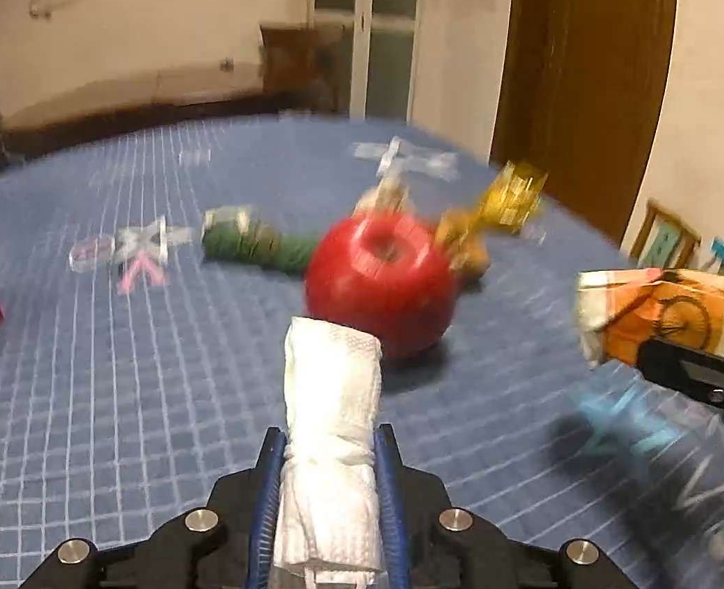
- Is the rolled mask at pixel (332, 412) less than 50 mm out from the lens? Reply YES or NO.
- NO.
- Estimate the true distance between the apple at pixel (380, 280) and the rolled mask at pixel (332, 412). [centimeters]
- ~9.1 cm.
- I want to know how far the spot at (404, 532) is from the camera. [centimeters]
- ~7.3 cm.
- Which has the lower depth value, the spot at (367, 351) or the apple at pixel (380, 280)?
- The spot at (367, 351).
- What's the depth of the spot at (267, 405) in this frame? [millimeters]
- ~190 mm.
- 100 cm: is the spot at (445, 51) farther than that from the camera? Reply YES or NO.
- YES.
